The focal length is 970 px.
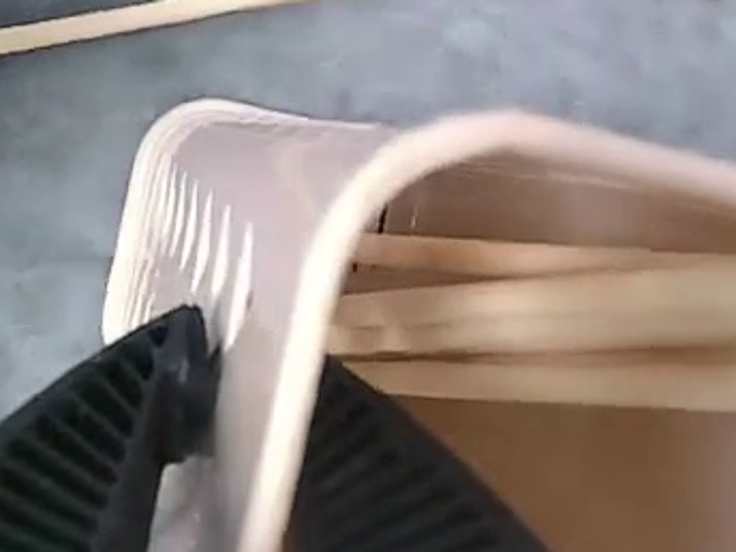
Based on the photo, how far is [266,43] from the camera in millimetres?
250

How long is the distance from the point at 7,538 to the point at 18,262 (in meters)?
0.164

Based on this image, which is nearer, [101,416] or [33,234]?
[101,416]

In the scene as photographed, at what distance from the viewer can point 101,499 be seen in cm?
9.8

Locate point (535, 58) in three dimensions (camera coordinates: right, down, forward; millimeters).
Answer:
(47, -61, 273)

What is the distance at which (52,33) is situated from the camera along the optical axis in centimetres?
23.4

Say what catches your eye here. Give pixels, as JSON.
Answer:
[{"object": "beige perforated basket", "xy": [232, 234]}]

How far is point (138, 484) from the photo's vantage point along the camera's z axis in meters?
0.105

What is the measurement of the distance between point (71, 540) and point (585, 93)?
0.222 meters

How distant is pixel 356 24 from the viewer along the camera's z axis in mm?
256

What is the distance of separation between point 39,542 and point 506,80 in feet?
0.689

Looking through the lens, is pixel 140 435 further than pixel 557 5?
No

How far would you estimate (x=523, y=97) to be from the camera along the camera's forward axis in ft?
0.900

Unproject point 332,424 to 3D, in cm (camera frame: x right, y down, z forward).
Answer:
(-0.4, 1.7, 11.2)

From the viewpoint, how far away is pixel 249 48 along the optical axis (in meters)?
0.249

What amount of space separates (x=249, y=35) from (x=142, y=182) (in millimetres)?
48

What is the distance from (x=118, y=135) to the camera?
243 mm
